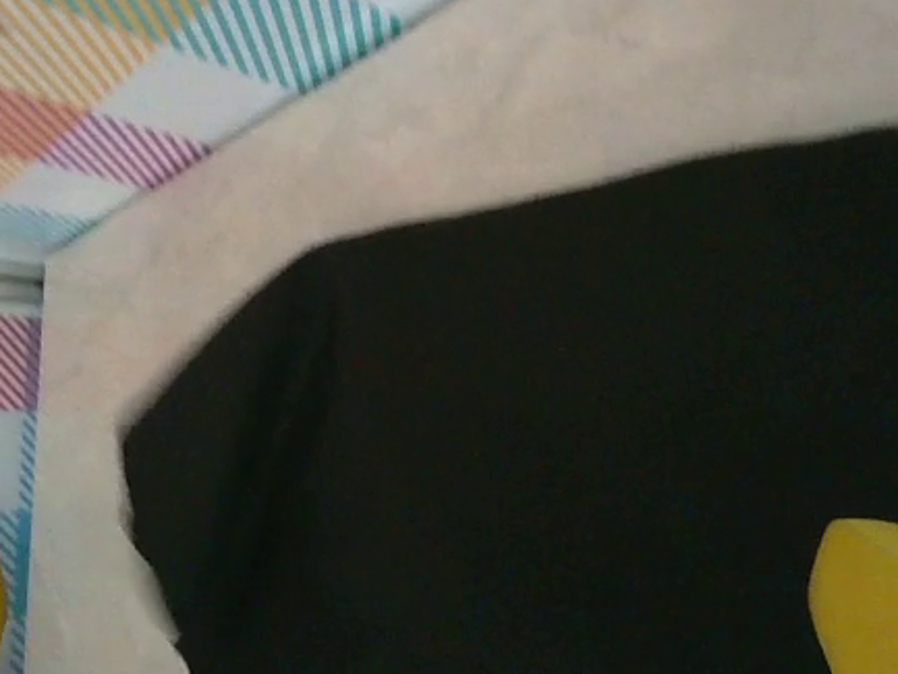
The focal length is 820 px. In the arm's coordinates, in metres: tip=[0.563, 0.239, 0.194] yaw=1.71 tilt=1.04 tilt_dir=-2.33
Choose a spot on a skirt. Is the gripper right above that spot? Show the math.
Skirt: at (608, 426)
Going straight down, the gripper lands at: (892, 522)
Error right in the picture ≈ -0.080 m
Error up in the picture ≈ 0.029 m
Picture right, in the arm's axes = (cos(yaw), sin(yaw)) = (cos(1.71), sin(1.71)) = (-0.139, 0.990)
Picture up, in the arm's axes = (-sin(yaw), cos(yaw)) = (-0.990, -0.139)
Move = error right * picture right + error up * picture up = -0.080 * (-0.139, 0.990) + 0.029 * (-0.990, -0.139) = (-0.018, -0.083) m
New position = tip + move = (0.563, 0.239) + (-0.018, -0.083) = (0.545, 0.156) m
Length of the move = sqrt((-0.018)^2 + (-0.083)^2) = 0.085 m
Lined up (within 0.02 m)? 0.085 >= 0.02, so no
